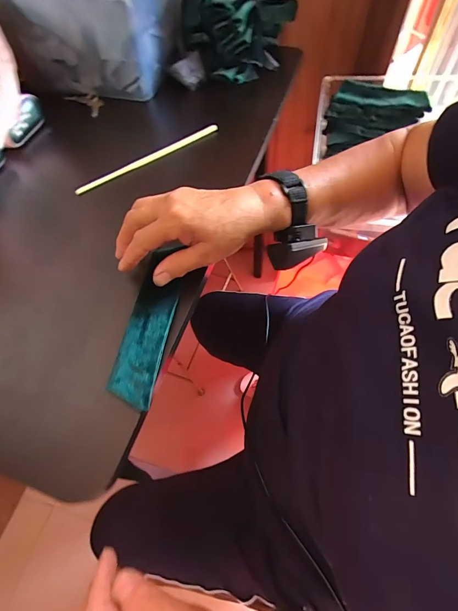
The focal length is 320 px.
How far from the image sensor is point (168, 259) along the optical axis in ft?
1.03

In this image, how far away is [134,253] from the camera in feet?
1.01

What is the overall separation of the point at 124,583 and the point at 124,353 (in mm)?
168

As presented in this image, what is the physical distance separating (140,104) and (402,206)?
46.3cm

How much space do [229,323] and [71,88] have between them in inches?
19.47

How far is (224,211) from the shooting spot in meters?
0.30

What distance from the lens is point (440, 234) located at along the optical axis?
0.636 ft

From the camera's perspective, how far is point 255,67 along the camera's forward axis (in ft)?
1.82

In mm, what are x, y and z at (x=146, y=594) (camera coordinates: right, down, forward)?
(-51, 179, 199)

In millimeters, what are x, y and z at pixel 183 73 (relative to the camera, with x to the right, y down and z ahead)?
(-76, -384, 532)

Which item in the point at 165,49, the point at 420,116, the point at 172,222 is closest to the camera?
the point at 172,222

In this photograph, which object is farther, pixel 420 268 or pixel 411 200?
pixel 411 200

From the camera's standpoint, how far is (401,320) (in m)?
0.18

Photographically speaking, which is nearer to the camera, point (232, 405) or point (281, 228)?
point (281, 228)

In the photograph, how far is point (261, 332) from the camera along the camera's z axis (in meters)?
0.61

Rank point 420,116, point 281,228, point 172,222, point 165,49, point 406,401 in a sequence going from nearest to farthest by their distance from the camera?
point 406,401, point 172,222, point 281,228, point 165,49, point 420,116

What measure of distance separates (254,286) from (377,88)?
0.73 metres

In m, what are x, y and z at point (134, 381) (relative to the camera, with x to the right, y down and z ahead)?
(-0.085, 0.068, 0.287)

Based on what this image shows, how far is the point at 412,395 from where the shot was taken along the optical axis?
16.8 cm

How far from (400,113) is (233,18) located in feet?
1.20

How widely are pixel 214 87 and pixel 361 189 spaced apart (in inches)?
15.00

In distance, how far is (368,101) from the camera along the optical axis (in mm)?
645
